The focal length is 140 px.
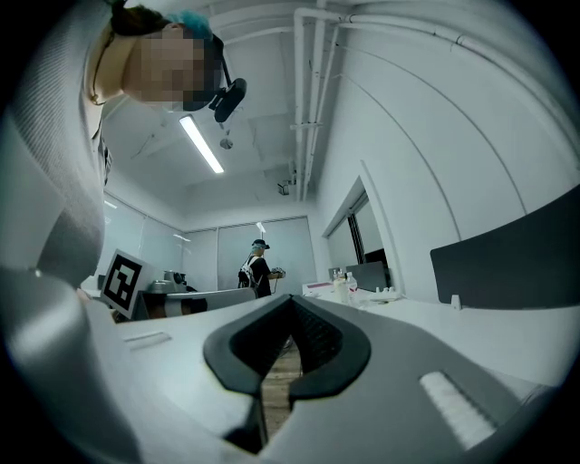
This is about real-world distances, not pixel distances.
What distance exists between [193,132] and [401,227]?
2.555 m

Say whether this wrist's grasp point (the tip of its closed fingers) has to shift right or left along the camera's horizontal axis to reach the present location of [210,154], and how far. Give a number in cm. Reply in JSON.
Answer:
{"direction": "left", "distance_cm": 133.5}

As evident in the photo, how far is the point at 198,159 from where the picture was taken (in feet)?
8.486

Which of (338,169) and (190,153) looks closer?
(338,169)

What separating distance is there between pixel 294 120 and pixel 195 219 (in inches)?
138.26

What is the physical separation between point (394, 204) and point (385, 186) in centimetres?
15.4

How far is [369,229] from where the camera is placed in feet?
4.729

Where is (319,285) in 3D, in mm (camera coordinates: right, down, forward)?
(418, 927, 2112)

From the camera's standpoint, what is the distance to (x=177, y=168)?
261.8 cm

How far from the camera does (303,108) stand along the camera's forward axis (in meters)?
1.316

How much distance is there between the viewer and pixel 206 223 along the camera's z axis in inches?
130.97

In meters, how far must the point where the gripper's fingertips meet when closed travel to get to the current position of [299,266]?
2.979

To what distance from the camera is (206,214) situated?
3.408 meters

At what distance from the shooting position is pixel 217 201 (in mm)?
3508

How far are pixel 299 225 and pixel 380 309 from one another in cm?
274.0

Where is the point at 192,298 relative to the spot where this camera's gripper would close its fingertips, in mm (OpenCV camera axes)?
(-111, 28, 21)

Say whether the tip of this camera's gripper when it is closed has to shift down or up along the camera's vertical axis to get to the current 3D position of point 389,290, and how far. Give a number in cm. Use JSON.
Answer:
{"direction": "down", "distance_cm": 35.0}

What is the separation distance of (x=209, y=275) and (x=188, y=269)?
2.263ft

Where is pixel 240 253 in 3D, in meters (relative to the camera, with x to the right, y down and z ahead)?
(-1.262, 0.576, 3.098)

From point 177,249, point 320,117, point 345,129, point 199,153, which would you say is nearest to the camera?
point 345,129

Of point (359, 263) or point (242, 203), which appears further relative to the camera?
point (242, 203)

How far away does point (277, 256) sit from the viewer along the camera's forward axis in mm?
3055

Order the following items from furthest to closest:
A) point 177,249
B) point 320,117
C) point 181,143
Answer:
point 177,249
point 181,143
point 320,117

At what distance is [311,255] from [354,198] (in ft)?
5.939

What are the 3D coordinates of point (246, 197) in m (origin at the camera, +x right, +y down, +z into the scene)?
(-1.259, -0.860, 3.518)

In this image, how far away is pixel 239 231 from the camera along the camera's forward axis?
327.4 centimetres

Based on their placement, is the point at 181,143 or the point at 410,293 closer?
the point at 410,293
